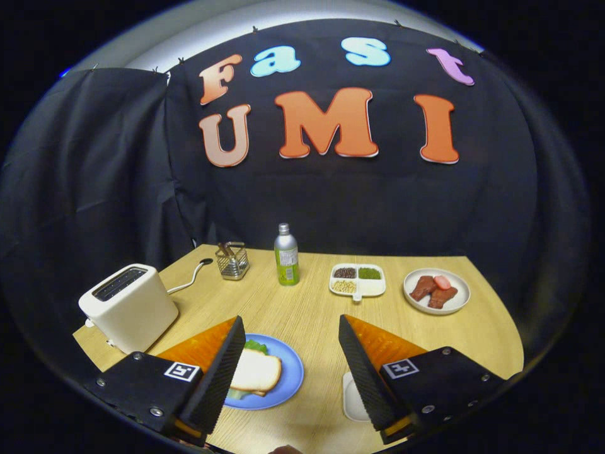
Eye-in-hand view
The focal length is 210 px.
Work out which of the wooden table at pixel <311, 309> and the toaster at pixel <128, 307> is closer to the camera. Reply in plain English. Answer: That's the toaster.
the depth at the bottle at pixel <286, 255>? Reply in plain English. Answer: About 53.8 centimetres.
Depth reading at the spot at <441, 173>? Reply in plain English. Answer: Around 59.6 centimetres.
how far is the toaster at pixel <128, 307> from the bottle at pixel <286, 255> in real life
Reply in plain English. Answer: I'd say 41.1 centimetres.
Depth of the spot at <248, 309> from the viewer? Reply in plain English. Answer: The spot at <248, 309> sits about 47.5 centimetres away.
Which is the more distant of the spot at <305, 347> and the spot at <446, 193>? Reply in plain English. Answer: The spot at <446, 193> is the farther one.
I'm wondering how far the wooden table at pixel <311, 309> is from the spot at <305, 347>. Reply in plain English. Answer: Straight line: 13.1 centimetres.
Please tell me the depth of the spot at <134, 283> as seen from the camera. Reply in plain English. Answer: Looks like 30.3 centimetres.
